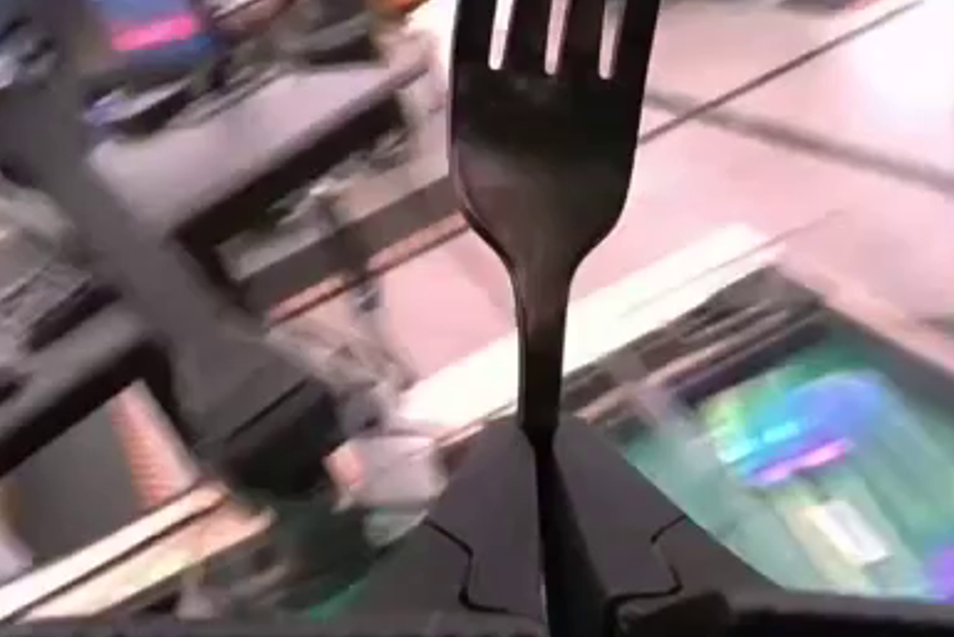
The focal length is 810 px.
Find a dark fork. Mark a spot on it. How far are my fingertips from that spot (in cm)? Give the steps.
Where the fingertips would meet: at (515, 460), depth ≈ 10.9 cm
Dark fork: at (541, 122), depth ≈ 10.5 cm
Ahead = object depth - fingertip depth = 10.5 - 10.9 = -0.4 cm
Right of the fingertips ≈ 0.3 cm
Down from the fingertips ≈ -4.5 cm
Straight-line distance = √(ahead² + right² + down²) = √((-0.4)² + 0.3² + (-4.5)²) = 4.5 cm
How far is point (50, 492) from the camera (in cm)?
218.7
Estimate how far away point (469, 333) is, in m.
2.296
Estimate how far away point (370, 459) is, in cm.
56.7
